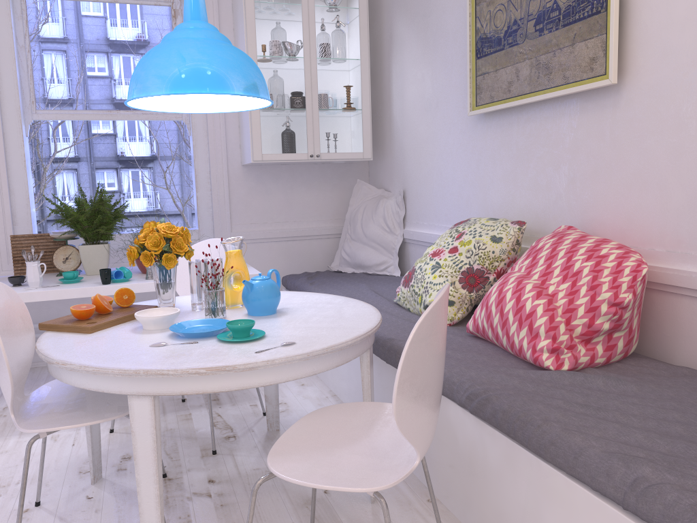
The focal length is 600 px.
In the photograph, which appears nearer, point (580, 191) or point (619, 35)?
point (619, 35)

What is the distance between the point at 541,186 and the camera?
8.52ft

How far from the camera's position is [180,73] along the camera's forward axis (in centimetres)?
210

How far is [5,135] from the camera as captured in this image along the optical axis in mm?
3717

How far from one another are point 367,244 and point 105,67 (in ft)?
6.82

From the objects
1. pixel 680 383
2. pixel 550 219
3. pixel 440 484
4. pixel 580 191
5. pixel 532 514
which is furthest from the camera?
pixel 550 219

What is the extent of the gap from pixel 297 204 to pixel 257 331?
8.33 feet

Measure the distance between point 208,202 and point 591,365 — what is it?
116 inches

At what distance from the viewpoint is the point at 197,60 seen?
2124 millimetres

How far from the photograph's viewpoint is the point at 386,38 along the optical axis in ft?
13.2

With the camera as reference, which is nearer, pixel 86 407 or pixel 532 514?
pixel 532 514

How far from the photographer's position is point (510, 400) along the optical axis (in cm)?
165

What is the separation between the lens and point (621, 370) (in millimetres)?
1881

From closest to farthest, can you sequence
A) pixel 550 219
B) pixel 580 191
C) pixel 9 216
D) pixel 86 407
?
pixel 86 407, pixel 580 191, pixel 550 219, pixel 9 216

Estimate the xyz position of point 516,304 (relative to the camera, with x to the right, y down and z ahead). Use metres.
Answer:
(0.56, 0.14, 2.01)

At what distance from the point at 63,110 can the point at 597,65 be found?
325 centimetres

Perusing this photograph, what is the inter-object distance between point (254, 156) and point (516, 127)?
68.1 inches

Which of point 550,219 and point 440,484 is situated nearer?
point 440,484

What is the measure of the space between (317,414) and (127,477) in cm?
105

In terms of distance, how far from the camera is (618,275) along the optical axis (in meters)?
1.91

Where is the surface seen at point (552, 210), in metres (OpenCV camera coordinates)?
(0.86, -0.22, 2.54)

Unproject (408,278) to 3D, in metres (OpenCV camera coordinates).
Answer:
(0.28, 0.08, 2.79)

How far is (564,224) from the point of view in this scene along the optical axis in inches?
97.4
